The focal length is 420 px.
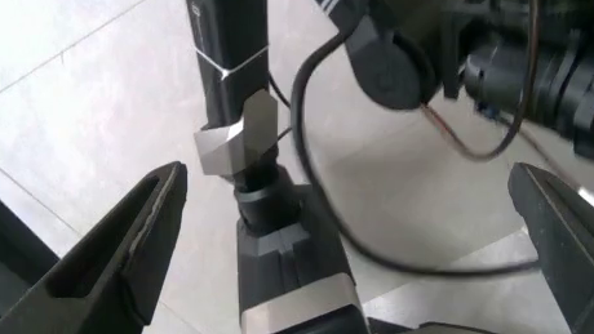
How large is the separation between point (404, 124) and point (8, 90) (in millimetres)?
664

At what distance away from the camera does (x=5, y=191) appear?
0.777m

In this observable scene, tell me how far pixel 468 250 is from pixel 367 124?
397 millimetres

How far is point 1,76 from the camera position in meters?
0.677

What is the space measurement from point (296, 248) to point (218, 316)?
0.494 metres

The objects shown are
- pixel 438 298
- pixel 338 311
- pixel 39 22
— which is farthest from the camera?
pixel 438 298

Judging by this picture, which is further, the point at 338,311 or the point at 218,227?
the point at 218,227

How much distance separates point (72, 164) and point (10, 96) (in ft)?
0.459

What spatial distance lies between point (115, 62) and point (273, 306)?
450 millimetres

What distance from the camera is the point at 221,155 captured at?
509mm

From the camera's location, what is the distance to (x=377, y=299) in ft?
3.215

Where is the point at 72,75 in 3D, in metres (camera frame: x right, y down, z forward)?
(-0.350, -0.143, 0.683)

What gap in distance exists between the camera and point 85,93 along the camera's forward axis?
698 millimetres

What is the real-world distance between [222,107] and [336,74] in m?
0.339

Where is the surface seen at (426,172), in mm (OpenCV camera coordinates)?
(261, 11, 837)

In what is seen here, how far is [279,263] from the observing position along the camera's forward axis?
1.857 feet

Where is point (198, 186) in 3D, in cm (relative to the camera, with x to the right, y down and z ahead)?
(-18.5, 3.7, 80.4)

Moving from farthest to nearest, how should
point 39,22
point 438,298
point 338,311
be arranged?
point 438,298 > point 39,22 > point 338,311

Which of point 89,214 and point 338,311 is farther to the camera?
point 89,214

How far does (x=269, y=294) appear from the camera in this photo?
20.65 inches

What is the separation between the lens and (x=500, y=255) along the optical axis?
872 mm

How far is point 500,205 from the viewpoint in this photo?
87.7 centimetres
